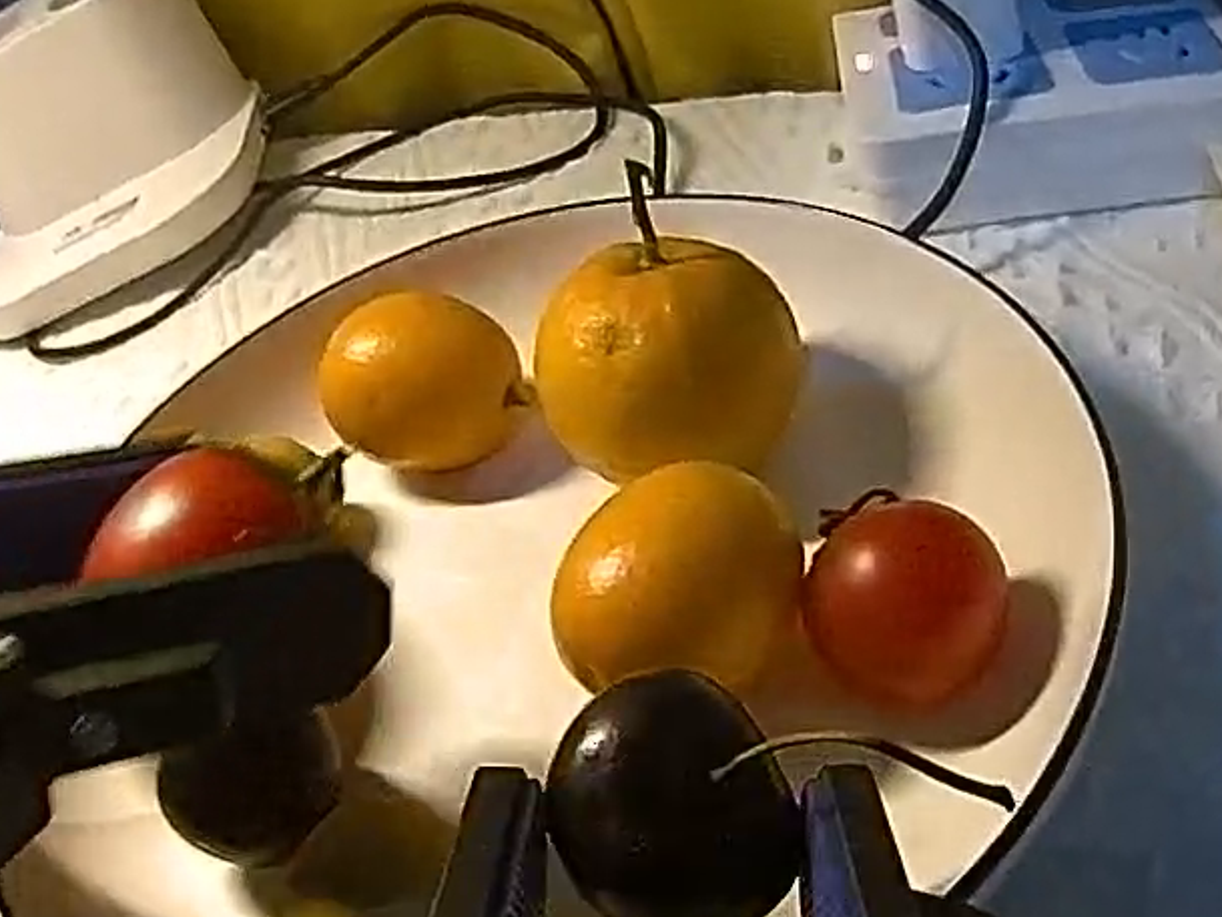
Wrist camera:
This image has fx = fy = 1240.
Which side, left or right, should the arm veer to avoid clipping the white plate near 936,392? Answer in JSON. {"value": "left"}
Which side of the image has the white plate near 936,392 in it, right or left? Answer in JSON. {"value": "right"}
